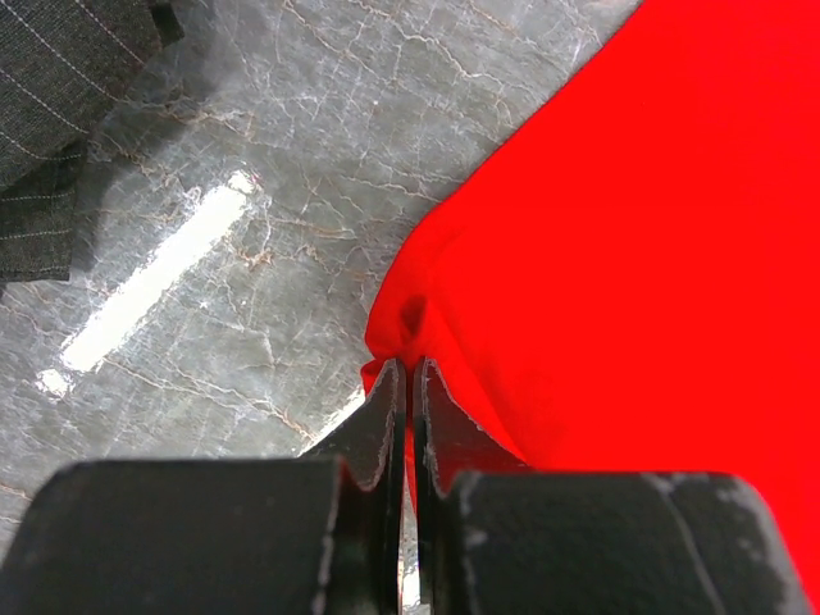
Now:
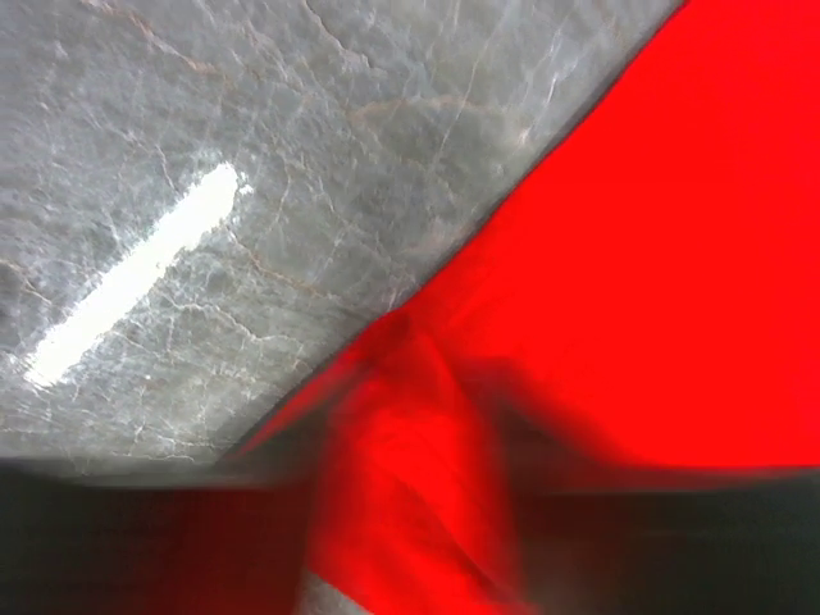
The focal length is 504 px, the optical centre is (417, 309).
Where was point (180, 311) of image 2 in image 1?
[407, 41]
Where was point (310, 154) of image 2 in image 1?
out of view
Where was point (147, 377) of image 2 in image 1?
[375, 102]
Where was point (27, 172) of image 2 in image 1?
out of view
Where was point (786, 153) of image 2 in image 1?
out of view
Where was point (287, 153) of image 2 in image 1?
out of view
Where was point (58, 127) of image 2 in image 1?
out of view
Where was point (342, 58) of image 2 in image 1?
out of view
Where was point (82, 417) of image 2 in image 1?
[318, 136]
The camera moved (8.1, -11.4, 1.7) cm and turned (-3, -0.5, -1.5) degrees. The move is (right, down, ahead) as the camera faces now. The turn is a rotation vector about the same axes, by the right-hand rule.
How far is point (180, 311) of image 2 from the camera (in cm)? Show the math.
In image 1: (407, 41)
Lens distortion: small
Without the rotation = (407, 41) rotated by (3, 0.5, 1.5) degrees = (419, 6)
Disparity in y = 6 - 311 = -305 px
Pixels from centre = 6 - 309 = -303 px
Depth = (focal length * move down - pixels from centre * move ahead) / disparity = (504 * (-11.4) - (-303) * 1.7) / (-305) = (-5745.6 - (-515.1)) / (-305) = -5230.5 / (-305) = 17.1 cm
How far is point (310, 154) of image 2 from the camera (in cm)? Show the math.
In image 1: out of view, so can't triangulate
Depth by eye ≈ 16.5 cm
